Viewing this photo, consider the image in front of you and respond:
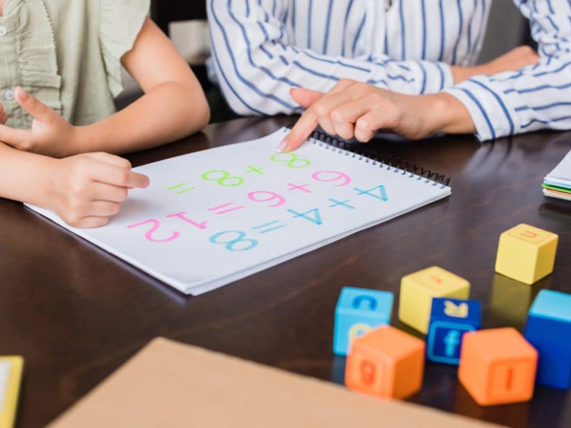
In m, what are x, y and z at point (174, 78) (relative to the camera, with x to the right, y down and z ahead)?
(-0.17, -0.20, 0.96)

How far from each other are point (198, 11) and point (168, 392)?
1124 mm

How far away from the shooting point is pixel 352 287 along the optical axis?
50 centimetres

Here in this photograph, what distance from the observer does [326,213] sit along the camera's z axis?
24.5 inches

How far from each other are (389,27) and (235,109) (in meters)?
0.32

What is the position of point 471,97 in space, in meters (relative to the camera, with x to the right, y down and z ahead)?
(0.27, -0.17, 0.92)

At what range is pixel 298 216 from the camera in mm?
611

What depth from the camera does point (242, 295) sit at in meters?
0.49

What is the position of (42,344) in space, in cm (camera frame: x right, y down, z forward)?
(-16, 9, 42)

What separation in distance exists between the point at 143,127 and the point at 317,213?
31cm

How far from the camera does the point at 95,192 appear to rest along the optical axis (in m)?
0.58

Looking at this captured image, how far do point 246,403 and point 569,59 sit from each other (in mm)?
902

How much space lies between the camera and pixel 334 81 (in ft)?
3.34

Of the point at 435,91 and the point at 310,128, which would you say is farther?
the point at 435,91

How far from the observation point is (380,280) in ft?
1.68

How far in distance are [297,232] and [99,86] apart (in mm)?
587

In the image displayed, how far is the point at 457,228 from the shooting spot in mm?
613

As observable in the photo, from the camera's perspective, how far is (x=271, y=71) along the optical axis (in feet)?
3.30

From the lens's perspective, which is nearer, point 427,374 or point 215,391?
point 215,391

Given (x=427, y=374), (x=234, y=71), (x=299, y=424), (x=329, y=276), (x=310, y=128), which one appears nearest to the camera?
(x=299, y=424)

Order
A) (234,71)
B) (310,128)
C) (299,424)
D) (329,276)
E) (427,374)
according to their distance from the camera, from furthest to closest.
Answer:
1. (234,71)
2. (310,128)
3. (329,276)
4. (427,374)
5. (299,424)

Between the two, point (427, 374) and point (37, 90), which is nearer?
point (427, 374)

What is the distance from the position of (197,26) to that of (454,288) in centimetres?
155
